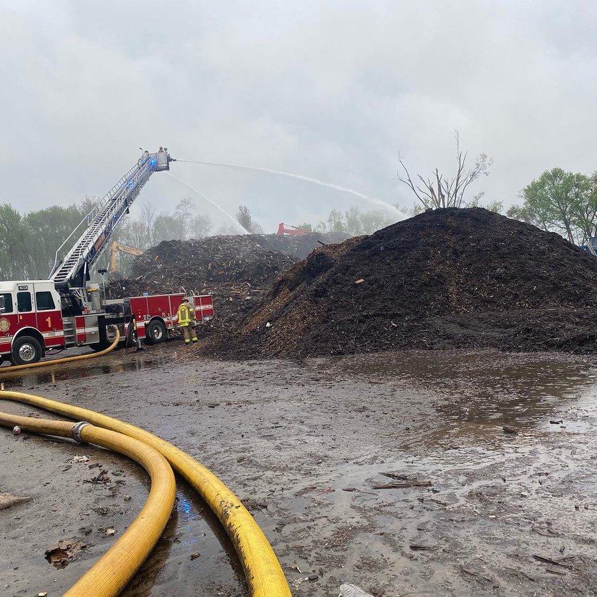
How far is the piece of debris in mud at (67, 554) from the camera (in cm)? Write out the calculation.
Edge pixels: (49, 563), (76, 539)
Actual span ~ 21.1 cm
Span in the image = sqrt((76 - 49)**2 + (563 - 539)**2) = 36 px
Focal length ~ 490 px
Depth = focal length * actual span / span in the image = 490 * 21.1 / 36 = 287.2 cm
